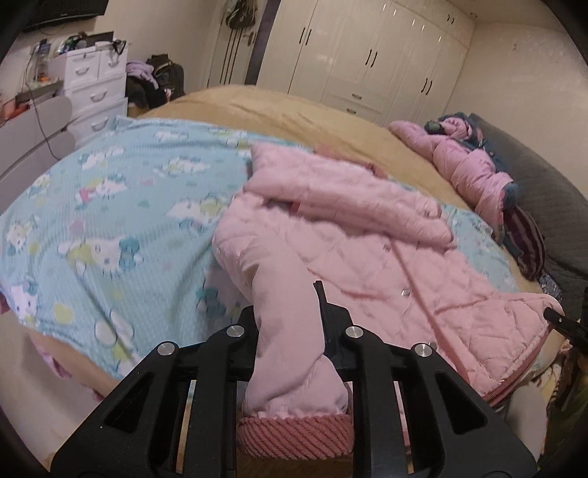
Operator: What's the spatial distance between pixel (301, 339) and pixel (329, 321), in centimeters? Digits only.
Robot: 1.6
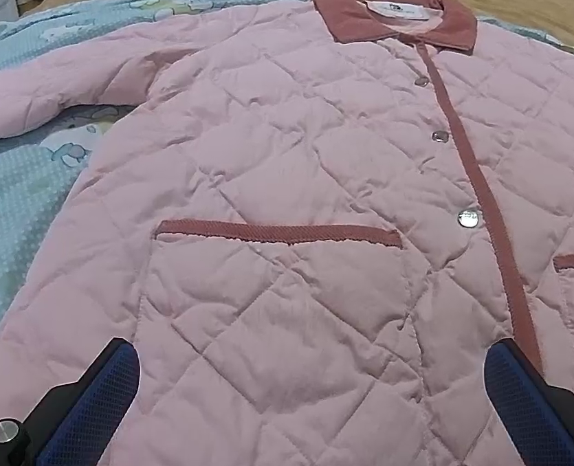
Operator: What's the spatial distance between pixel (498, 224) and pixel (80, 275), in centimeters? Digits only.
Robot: 25.9
